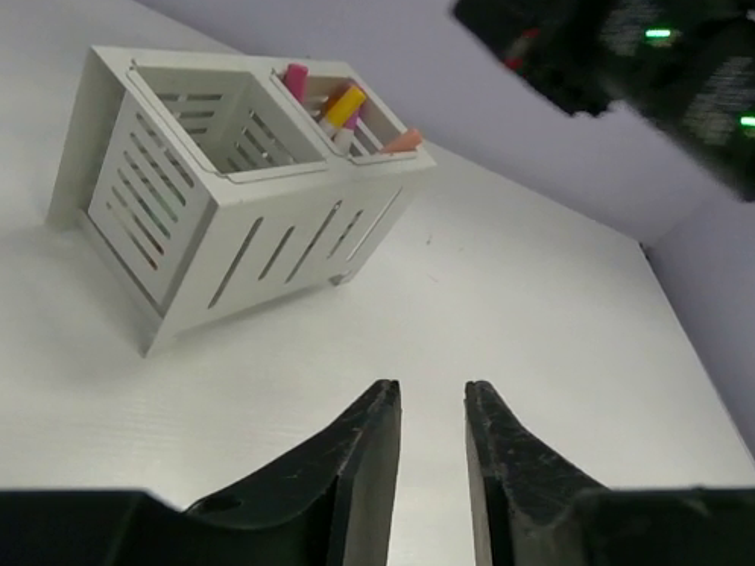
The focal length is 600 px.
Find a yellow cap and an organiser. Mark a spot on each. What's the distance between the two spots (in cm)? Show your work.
Yellow cap: at (347, 105), depth ≈ 40.4 cm
Organiser: at (204, 181), depth ≈ 27.4 cm
Offset in the image plane ≈ 9.4 cm
Depth offset = 40.4 - 27.4 = 13.0 cm
Straight-line distance = sqrt(offset in the image plane^2 + depth offset^2) = sqrt(9.4^2 + 13.0^2) = 16.0 cm
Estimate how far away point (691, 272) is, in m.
0.928
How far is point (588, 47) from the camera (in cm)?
26.4
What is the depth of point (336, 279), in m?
0.476
